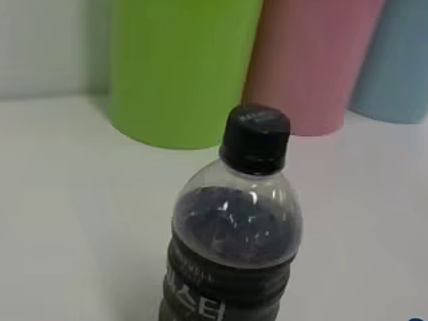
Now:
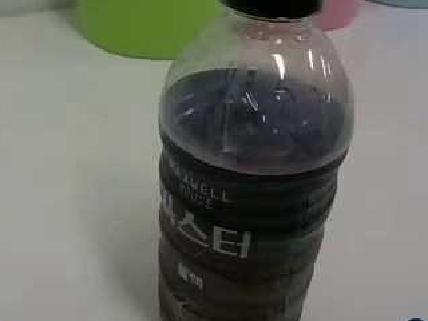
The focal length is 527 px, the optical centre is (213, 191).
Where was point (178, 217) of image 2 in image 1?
[177, 287]
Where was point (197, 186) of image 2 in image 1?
[193, 268]
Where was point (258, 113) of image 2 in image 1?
[236, 228]
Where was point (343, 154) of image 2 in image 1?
[291, 257]
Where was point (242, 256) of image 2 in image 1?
[218, 319]
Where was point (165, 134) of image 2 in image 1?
[174, 231]
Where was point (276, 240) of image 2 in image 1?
[242, 310]
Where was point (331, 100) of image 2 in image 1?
[284, 223]
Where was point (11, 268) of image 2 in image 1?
[43, 310]
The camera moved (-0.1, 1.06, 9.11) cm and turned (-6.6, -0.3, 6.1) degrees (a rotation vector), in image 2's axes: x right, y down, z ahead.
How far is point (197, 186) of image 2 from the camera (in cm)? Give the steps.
Match in image 1: (193, 268)
Lens distortion: small
Without the rotation = (193, 268) rotated by (6.6, 0.3, -6.1) degrees = (201, 208)
Shift in y = 208 - 186 = 22 px
Pixels from centre = 208 - 191 = 17 px
Depth = (focal length * move down - pixels from centre * move ahead) / shift = (527 * 1.06 - 17 * 9.11) / 22 = (558.62 - 154.87) / 22 = 403.75 / 22 = 18.4 cm
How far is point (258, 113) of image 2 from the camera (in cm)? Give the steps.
Match in image 1: (236, 228)
Lens distortion: small
Without the rotation = (236, 228) rotated by (6.6, 0.3, -6.1) degrees = (239, 165)
Shift in y = 165 - 113 = 52 px
Pixels from centre = 165 - 191 = -26 px
Depth = (focal length * move down - pixels from centre * move ahead) / shift = (527 * 1.06 - (-26) * 9.11) / 52 = (558.62 - (-236.86)) / 52 = 795.48 / 52 = 15.3 cm
